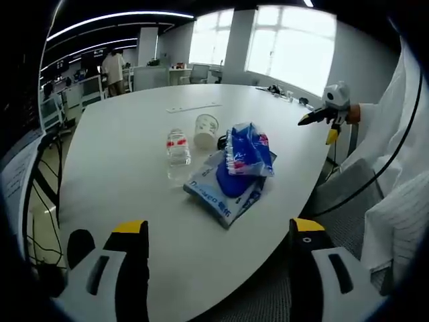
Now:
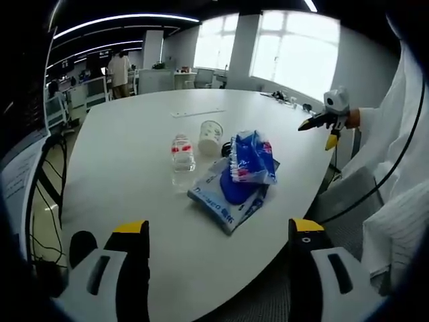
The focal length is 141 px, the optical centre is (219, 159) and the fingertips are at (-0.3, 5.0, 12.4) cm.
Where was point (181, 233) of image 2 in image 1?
[178, 228]
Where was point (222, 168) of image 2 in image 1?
[218, 161]
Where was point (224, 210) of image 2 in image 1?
[221, 204]
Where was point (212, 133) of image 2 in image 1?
[207, 127]
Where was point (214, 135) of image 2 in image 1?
[209, 128]
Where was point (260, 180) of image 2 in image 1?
[257, 172]
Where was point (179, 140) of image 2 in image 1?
[174, 134]
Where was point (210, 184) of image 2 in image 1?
[206, 177]
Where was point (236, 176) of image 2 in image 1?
[232, 169]
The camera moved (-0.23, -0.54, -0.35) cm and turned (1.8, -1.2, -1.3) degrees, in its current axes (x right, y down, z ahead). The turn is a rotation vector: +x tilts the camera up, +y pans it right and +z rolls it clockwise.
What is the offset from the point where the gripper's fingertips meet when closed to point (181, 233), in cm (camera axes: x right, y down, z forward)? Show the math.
In image 1: (178, 228)
Lens distortion: too large to triangulate
Depth by eye ~ 20.3 cm
Right of the camera ~ -6.0 cm
Down from the camera ~ 12.0 cm
From the fingertips = (right, down, depth) - fingertips = (-6.0, 12.0, 20.3) - (-0.3, 5.0, 12.4) = (-5.7, 7.0, 7.9) cm
Between the fingers? no
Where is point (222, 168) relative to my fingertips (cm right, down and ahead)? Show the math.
In image 1: (218, 161)
Lens distortion: small
With the camera's turn undone = (218, 161) rotated by (-1.8, 1.2, 1.3) degrees = (221, 165)
Parallax in y = 165 - 168 = -3 px, too small to triangulate
Depth by eye ~ 30.5 cm
Right of the camera ~ 0.7 cm
Down from the camera ~ 1.8 cm
From the fingertips = (right, down, depth) - fingertips = (0.7, 1.8, 30.5) - (-0.3, 5.0, 12.4) = (1.0, -3.2, 18.1) cm
Between the fingers? no
